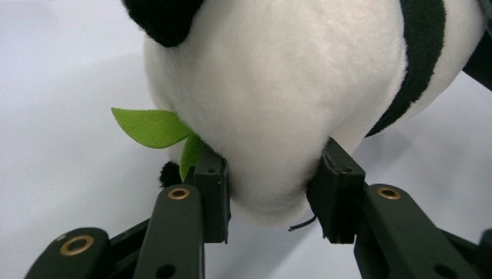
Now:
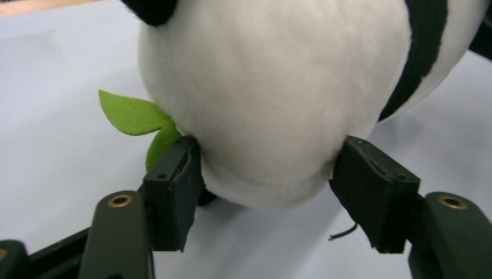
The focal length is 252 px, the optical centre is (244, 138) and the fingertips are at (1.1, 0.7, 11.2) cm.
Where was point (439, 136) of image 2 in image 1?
[424, 155]
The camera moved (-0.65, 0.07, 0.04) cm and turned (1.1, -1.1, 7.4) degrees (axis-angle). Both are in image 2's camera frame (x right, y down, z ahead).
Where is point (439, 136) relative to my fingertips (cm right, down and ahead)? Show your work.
In image 1: (424, 155)
Lens distortion: small
Without the rotation = (424, 155) rotated by (-1.1, 1.1, -7.4) degrees = (433, 136)
Disparity in x = 433 − 439 = -6 px, too small to triangulate
Estimated depth ≈ 24.3 cm
Right of the camera ≈ 19.0 cm
Down from the camera ≈ -0.2 cm
Offset = (right, down, depth) − fingertips = (19.0, -0.2, 24.3) − (1.1, 0.7, 11.2) = (17.9, -0.9, 13.1) cm
Between the fingers? no
